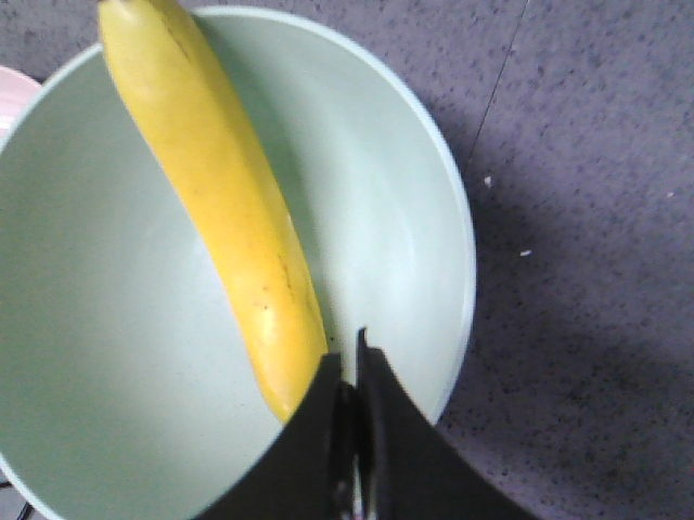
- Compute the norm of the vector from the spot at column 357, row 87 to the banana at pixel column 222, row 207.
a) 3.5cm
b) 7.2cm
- b) 7.2cm
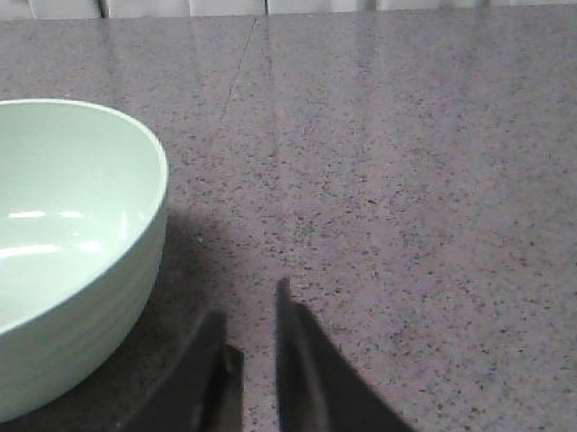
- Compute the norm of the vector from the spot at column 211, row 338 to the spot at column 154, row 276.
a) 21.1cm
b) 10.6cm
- a) 21.1cm
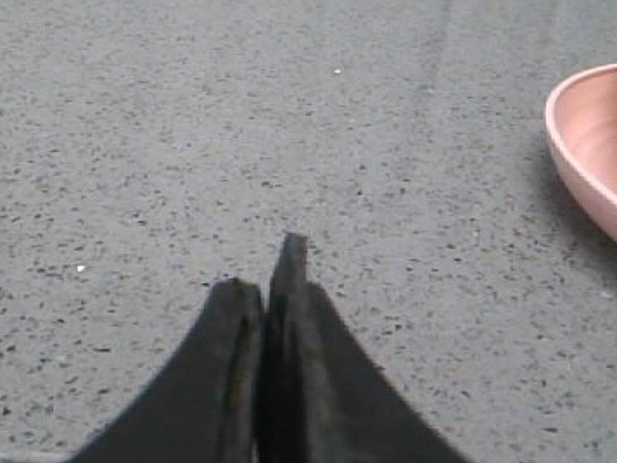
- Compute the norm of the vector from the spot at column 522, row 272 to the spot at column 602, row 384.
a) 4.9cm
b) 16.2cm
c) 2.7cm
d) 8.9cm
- a) 4.9cm
